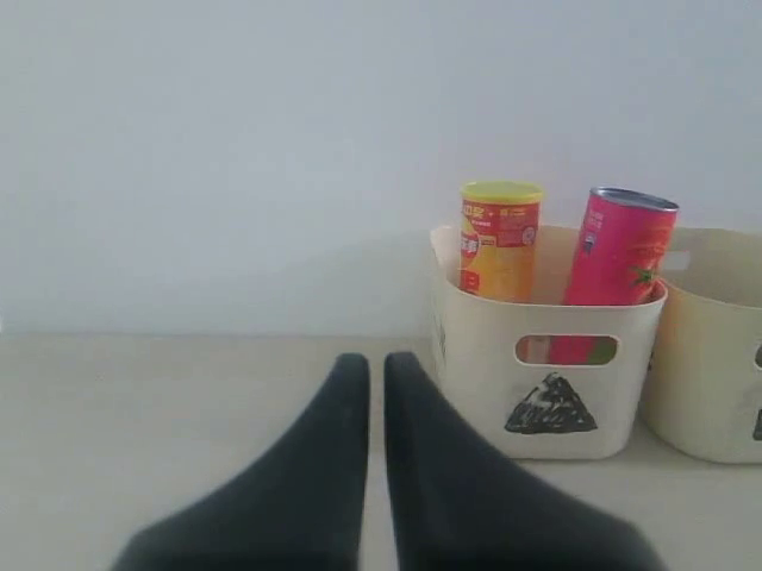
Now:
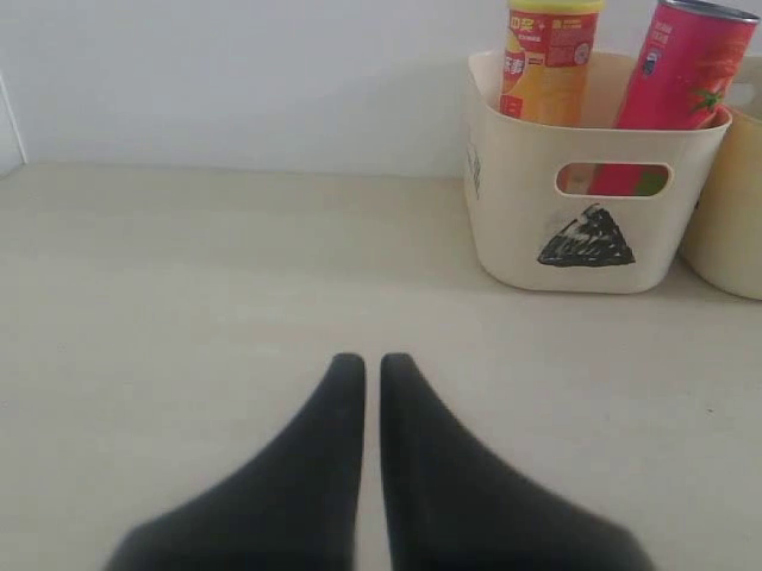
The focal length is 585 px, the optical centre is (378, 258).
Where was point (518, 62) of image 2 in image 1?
[473, 243]
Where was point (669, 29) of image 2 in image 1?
[601, 216]
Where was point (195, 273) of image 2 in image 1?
[162, 447]
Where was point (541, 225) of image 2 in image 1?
[505, 393]
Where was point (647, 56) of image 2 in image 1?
[585, 238]
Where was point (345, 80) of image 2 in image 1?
[317, 251]
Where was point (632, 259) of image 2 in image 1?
[595, 425]
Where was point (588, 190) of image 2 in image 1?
[546, 360]
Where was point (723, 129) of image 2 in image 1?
[660, 302]
